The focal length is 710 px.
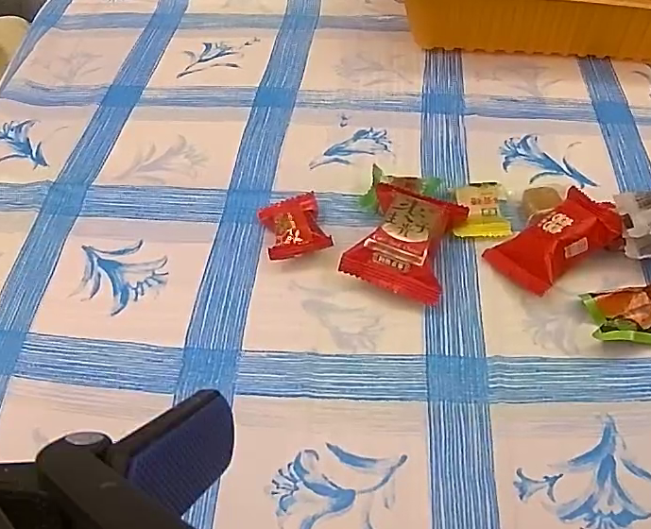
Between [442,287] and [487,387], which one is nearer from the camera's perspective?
[487,387]

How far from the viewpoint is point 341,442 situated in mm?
297

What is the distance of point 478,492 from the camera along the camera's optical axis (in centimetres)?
27.6

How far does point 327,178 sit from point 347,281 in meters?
0.081

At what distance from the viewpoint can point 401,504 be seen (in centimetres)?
27.5

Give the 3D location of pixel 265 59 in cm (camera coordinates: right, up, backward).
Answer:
(-4.8, 15.0, -50.7)

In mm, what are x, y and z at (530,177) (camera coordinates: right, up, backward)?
(122, 53, -409)

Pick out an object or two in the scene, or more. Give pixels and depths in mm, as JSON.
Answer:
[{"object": "small red candy", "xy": [295, 226], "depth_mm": 362}, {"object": "yellow candy", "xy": [481, 207], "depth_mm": 373}, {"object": "blue-checked tablecloth", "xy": [446, 384], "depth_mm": 313}, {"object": "red packet", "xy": [401, 243], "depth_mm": 339}]

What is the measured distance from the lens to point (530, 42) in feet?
1.581

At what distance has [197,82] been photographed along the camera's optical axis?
1.609 ft

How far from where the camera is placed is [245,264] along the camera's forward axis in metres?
0.370

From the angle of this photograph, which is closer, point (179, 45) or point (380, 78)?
point (380, 78)

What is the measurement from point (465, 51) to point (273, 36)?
150 mm

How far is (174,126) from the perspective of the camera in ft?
1.499

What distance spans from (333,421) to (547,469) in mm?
95

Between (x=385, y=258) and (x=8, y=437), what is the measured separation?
204 millimetres

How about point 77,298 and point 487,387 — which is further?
point 77,298

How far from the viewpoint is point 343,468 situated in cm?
28.8
